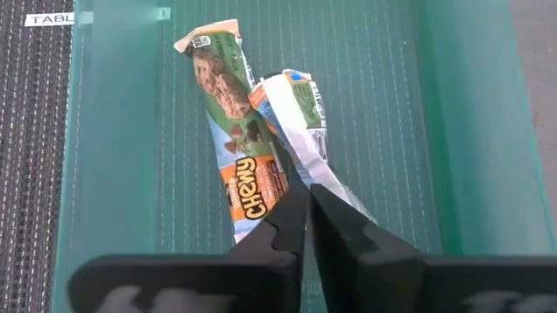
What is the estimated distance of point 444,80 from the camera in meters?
0.155

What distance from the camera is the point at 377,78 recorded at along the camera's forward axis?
0.578 feet

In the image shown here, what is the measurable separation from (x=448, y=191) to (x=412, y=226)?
2.8cm

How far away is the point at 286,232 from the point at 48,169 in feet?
0.611

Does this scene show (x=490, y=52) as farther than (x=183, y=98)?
No

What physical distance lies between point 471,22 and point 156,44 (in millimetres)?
183

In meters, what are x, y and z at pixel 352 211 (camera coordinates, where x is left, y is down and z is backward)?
(-0.021, 0.016, -0.081)

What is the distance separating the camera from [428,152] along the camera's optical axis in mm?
166

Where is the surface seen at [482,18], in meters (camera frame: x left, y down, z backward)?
(-0.093, -0.063, -0.127)

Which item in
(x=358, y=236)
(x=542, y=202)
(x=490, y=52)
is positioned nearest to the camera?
(x=358, y=236)

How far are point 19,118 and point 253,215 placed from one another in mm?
172

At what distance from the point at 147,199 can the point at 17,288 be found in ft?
0.313

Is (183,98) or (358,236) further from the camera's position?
(183,98)

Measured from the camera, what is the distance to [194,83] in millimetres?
182

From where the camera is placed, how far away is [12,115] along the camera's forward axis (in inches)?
7.33

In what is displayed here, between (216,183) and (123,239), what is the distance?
0.056m

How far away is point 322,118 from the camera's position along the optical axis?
0.150 metres

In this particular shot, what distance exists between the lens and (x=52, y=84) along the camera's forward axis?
18.9cm

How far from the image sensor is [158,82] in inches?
7.23

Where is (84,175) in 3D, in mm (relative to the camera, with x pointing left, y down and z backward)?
(82, 8, -118)

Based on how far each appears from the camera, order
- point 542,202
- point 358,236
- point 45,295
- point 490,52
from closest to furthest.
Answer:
point 358,236, point 542,202, point 490,52, point 45,295

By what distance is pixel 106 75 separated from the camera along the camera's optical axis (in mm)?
136

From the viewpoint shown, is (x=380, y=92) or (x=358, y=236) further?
(x=380, y=92)
